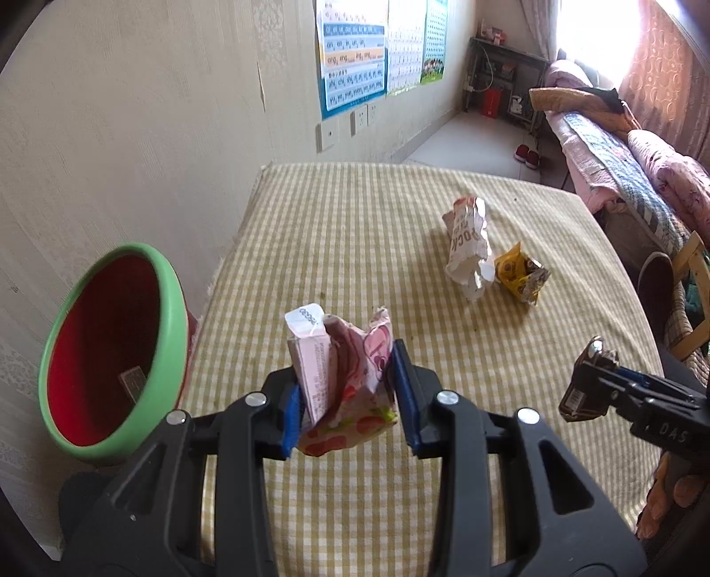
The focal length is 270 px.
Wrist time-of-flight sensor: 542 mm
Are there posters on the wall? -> Yes, posters hang on the wall.
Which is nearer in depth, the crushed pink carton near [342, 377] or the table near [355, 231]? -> the crushed pink carton
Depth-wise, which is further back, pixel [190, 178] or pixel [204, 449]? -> pixel [190, 178]
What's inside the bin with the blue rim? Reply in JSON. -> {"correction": "The bin's rim is green, not blue.", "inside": "a small pale piece of litter"}
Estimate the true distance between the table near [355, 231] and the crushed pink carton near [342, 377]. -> 209 mm
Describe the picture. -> A robot's gripper holds a crumpled wrapper above a checkered tablecloth scattered with litter, with a bin to the left and a bed in the background.
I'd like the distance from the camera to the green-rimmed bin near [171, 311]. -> 192 mm
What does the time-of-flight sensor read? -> It reads 542 mm.
